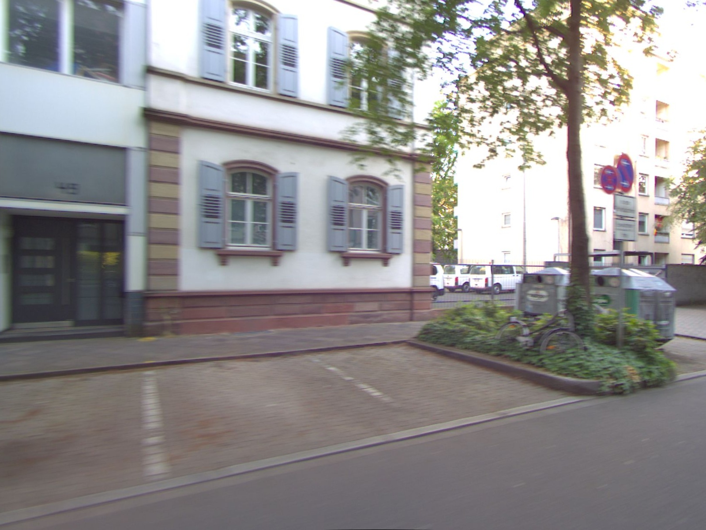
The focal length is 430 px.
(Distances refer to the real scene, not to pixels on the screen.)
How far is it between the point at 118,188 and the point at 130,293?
6.73 feet

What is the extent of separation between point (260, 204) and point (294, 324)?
3008 mm

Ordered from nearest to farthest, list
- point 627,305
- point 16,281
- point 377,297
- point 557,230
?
point 627,305, point 16,281, point 377,297, point 557,230

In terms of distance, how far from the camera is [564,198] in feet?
22.2

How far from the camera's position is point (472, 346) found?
7719 millimetres

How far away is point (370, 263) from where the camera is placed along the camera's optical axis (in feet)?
37.9

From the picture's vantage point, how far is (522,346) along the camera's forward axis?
22.8ft

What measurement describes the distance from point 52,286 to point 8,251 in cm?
98

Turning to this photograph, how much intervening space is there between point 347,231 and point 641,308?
23.7 ft

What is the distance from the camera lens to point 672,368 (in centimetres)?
655

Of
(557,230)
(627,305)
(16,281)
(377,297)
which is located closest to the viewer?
(627,305)

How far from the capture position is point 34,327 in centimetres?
925

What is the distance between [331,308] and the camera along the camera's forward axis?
1105 cm

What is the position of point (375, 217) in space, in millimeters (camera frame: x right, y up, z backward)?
(628, 1226, -11803)

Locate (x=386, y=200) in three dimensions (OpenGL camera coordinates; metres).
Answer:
(0.93, 1.68, -11.71)

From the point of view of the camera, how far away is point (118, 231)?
32.9 feet

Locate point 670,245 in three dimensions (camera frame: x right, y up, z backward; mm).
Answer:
(25124, 1478, -32818)

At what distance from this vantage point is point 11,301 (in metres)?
9.25

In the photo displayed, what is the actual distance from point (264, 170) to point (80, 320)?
5.01m

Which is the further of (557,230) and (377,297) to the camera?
(557,230)

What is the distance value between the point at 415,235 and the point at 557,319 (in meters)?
5.33

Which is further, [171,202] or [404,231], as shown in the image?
[404,231]

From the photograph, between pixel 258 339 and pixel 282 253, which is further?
pixel 282 253
